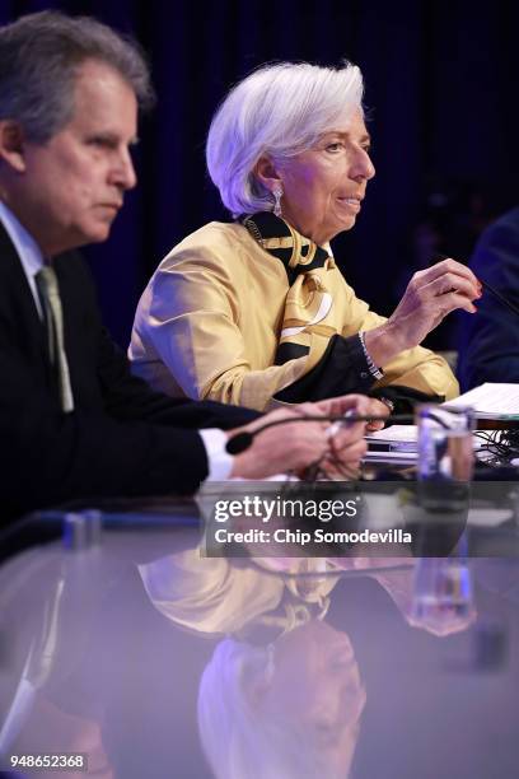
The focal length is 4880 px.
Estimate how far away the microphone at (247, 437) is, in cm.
531.8
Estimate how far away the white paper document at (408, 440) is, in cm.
573.3
